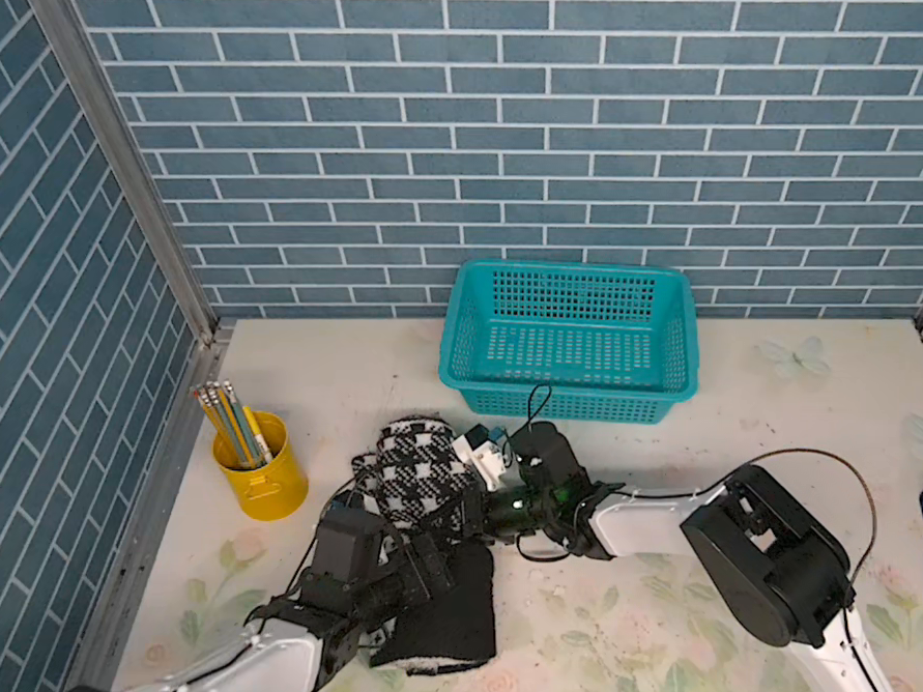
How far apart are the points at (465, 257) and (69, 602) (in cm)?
69.4
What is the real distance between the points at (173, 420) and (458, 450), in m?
0.503
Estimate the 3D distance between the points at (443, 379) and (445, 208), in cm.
26.1
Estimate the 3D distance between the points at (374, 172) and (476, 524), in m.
0.512
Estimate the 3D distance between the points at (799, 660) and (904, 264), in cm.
78.2
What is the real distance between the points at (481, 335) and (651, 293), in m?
0.274
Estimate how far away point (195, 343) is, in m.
1.264
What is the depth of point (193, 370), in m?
1.228
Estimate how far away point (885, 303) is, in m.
1.248
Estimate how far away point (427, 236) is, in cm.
114.2
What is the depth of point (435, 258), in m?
1.171
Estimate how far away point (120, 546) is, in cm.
102.7
